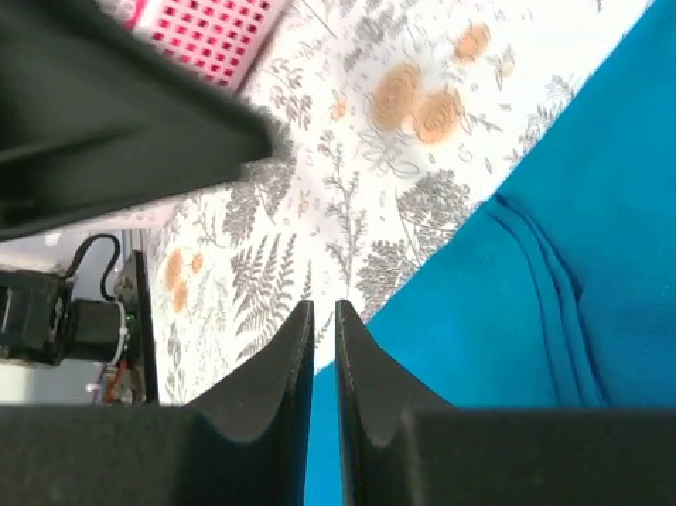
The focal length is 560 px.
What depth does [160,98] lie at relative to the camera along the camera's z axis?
0.153 meters

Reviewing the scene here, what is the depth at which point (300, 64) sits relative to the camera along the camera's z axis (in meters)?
0.410

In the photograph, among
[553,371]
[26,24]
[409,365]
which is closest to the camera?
[409,365]

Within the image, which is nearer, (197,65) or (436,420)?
(436,420)

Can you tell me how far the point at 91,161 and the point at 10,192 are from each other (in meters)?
0.026

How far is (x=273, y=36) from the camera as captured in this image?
0.457 m

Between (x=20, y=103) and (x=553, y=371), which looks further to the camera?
(x=553, y=371)

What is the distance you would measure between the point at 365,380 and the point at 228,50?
1.351 ft

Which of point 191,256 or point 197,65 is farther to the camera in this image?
point 191,256

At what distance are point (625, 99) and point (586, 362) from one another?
94 mm

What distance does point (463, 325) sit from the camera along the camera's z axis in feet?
0.746

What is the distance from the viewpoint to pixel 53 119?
0.158 m

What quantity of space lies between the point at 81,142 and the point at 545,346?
169 millimetres

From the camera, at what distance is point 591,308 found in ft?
0.626

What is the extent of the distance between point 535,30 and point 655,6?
0.054 meters

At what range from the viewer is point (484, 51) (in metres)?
0.263

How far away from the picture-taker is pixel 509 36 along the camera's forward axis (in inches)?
9.94

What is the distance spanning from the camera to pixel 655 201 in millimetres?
181

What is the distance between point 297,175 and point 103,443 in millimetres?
348

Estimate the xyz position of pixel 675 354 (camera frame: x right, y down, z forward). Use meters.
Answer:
(0.100, 0.030, 0.165)

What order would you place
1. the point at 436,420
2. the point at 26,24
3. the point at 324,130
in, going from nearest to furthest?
the point at 436,420, the point at 26,24, the point at 324,130

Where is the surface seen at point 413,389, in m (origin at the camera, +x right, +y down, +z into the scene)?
(0.012, 0.021, 0.088)

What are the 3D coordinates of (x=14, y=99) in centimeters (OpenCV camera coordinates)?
(-9.4, -4.5, 15.8)
